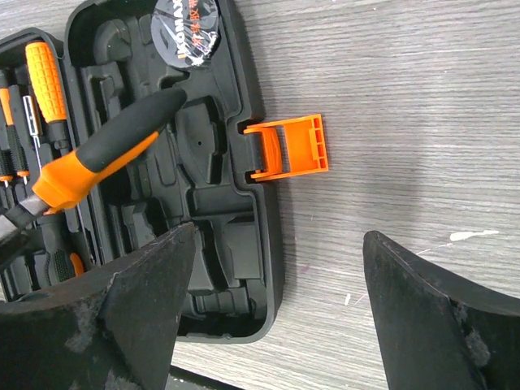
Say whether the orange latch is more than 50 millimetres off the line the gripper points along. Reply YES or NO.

NO

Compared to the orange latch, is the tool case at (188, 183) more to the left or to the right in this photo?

Left

